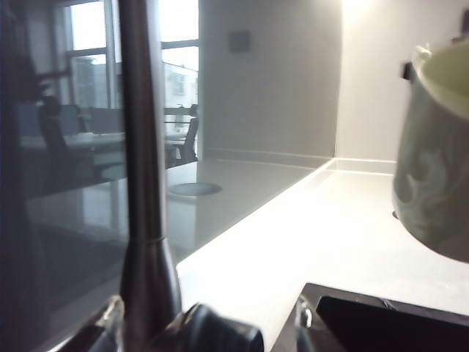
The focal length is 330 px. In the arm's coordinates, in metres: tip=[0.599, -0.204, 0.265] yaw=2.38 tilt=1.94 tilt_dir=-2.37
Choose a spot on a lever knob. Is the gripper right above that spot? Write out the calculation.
Lever knob: pixel (219, 336)
Spot straight below the gripper: below the picture
Gap right in the picture: about -0.002 m
Gap up in the picture: about 0.047 m
Picture right, in the arm's axes = (cos(yaw), sin(yaw)) = (cos(2.38), sin(2.38)) = (-0.724, 0.690)
Picture up, in the arm's axes = (-sin(yaw), cos(yaw)) = (-0.690, -0.724)
Move = gap right * picture right + gap up * picture up = -0.002 * (-0.724, 0.690) + 0.047 * (-0.690, -0.724) = (-0.031, -0.035) m
Target = tip + move = (0.599, -0.204) + (-0.031, -0.035) = (0.568, -0.239) m
Length of the move = sqrt((-0.031)^2 + (-0.035)^2) = 0.047 m
Lined up (within 0.02 m)? 0.047 >= 0.02, so no
